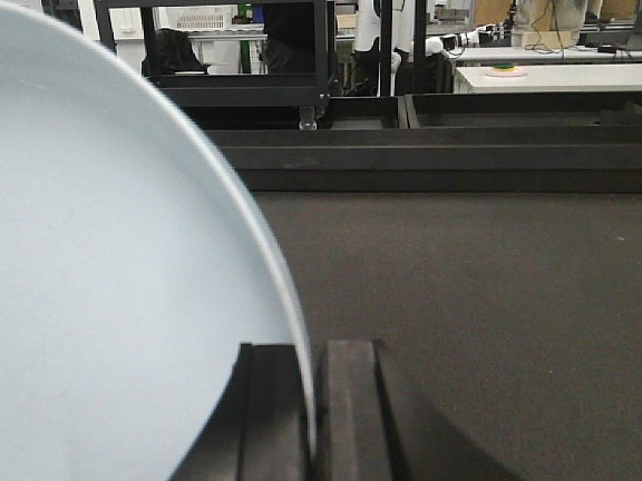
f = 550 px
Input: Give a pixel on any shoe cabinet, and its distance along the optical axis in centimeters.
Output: not found
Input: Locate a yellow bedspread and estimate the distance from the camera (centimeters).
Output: not found
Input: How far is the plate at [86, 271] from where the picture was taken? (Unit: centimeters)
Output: about 14.9cm
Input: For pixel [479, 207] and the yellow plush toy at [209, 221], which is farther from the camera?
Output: not in view
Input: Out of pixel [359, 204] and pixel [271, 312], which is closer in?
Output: pixel [271, 312]
